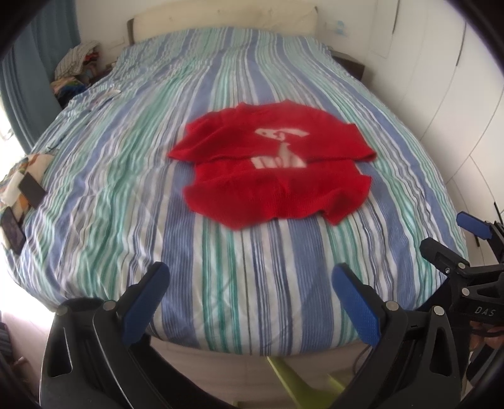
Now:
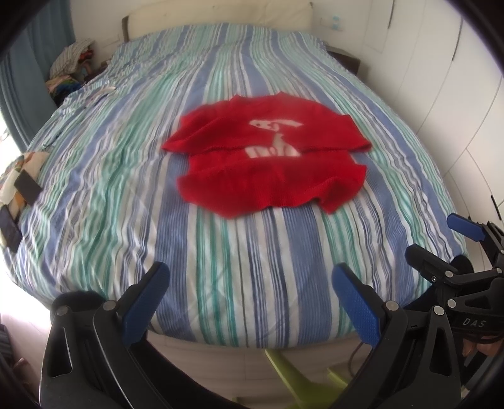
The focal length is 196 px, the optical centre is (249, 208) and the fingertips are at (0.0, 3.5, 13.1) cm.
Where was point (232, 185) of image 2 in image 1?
[238, 196]
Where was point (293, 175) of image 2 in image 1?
[299, 186]
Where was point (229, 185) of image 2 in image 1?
[235, 195]
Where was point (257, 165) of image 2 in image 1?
[263, 175]
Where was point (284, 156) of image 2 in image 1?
[290, 166]
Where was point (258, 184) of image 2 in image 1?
[264, 195]
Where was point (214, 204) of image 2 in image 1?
[220, 214]
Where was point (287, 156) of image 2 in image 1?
[293, 167]
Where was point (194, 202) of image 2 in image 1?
[200, 212]
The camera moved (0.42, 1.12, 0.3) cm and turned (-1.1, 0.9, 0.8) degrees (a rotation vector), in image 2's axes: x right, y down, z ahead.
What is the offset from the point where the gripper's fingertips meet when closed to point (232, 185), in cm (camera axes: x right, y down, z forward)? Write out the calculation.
Same point in image 1: (238, 196)
Lens distortion: small
Corrected for the turn = (238, 196) rotated by (1.1, -0.9, -0.8) degrees = (235, 192)
Disparity in y = 192 - 185 = 7 px, too small to triangulate
Depth by eye: about 31.3 cm
Right of the camera = (x - centre x) * depth / focal length = (232 - 249) * 31.3 / 196 = -2.7 cm
Down from the camera = (y - centre y) * depth / focal length = (185 - 208) * 31.3 / 196 = -3.7 cm
Offset = (right, down, depth) - fingertips = (-2.7, -3.7, 31.3) - (0.0, 3.5, 13.1) = (-2.7, -7.2, 18.2) cm
Would closing now pinch that exact spot? no
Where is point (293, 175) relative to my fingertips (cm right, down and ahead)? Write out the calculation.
Same point in image 1: (299, 186)
Lens distortion: small
Corrected for the turn = (299, 186) rotated by (1.1, -0.9, -0.8) degrees = (296, 182)
Disparity in y = 182 - 175 = 7 px, too small to triangulate
Depth by eye: about 32.7 cm
Right of the camera: about 7.6 cm
Down from the camera: about -5.8 cm
Offset = (right, down, depth) - fingertips = (7.6, -5.8, 32.7) - (0.0, 3.5, 13.1) = (7.6, -9.3, 19.6) cm
Would closing now pinch that exact spot? no
